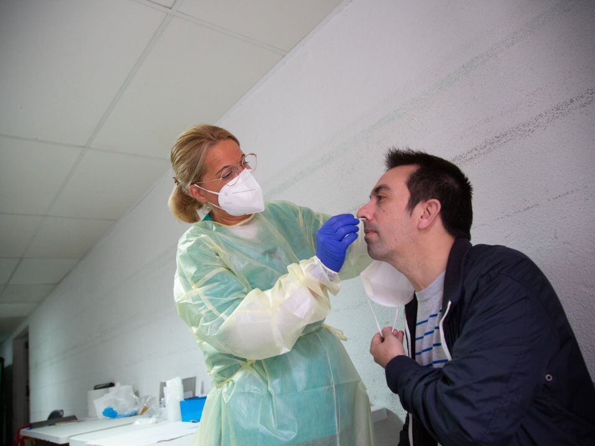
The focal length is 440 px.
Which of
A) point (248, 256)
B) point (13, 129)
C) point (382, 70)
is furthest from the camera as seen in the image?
point (13, 129)

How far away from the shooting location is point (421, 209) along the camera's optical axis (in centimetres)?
114

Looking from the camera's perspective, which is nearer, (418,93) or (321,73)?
(418,93)

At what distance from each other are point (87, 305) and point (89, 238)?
930 millimetres

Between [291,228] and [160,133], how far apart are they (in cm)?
164

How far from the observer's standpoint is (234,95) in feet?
8.34

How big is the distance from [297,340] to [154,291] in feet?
8.22

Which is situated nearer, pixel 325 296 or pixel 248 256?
pixel 325 296

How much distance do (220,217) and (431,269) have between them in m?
0.71

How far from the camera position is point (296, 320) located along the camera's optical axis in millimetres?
1084

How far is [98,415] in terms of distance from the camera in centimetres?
345

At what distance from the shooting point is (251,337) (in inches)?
42.2

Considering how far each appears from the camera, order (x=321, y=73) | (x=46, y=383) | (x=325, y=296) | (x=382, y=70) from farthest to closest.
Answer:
(x=46, y=383) > (x=321, y=73) > (x=382, y=70) > (x=325, y=296)

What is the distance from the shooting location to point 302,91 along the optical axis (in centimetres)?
212

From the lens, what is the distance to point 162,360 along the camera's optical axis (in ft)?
10.7

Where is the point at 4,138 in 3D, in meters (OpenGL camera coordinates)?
(-1.72, 0.49, -2.54)

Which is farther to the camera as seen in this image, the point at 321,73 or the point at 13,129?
the point at 13,129

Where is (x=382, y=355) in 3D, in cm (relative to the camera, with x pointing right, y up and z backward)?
(20, -31, -102)

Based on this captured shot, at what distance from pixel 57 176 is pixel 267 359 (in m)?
2.58

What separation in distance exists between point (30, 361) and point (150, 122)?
22.9 ft

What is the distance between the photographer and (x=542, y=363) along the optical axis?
0.81m

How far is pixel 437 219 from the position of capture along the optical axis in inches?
44.9

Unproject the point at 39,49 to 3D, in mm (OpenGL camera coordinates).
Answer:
(-1125, 755, -1893)
